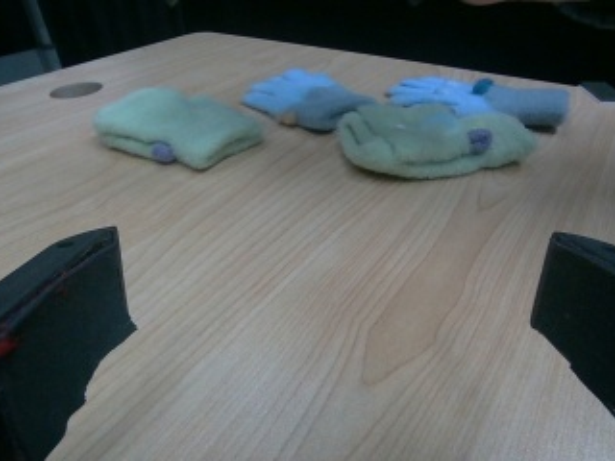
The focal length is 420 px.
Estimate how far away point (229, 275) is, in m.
0.190
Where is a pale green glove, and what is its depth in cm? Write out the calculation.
Position in the image: (418, 143)
Endpoints: (341, 141), (535, 141)
Span in pixels = 535 − 341 = 194 px
Real span ≈ 11.9 cm
Depth = focal length × real span ÷ span in pixels = 420 × 11.9 ÷ 194 = 25.8 cm
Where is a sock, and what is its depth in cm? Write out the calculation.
Position in the image: (166, 127)
Endpoints: (100, 111), (253, 145)
Span in pixels = √((253 − 100)² + (145 − 111)²) = 157 px
Real span ≈ 11.3 cm
Depth = focal length × real span ÷ span in pixels = 420 × 11.3 ÷ 157 = 30.2 cm
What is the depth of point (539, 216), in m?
0.218
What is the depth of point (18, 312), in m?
0.061
